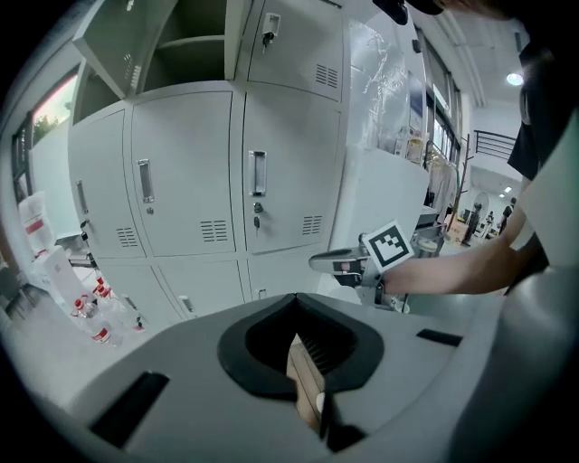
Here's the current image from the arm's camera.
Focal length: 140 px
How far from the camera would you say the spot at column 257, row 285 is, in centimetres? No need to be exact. It's 48cm away.
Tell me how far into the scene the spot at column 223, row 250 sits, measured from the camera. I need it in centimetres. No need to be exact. About 38cm.
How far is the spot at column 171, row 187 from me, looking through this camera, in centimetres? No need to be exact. Its depth is about 27cm.
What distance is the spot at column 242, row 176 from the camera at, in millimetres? 320mm.
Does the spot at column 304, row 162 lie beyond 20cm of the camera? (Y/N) Y
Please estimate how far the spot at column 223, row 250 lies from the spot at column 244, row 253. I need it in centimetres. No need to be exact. I get 7cm.
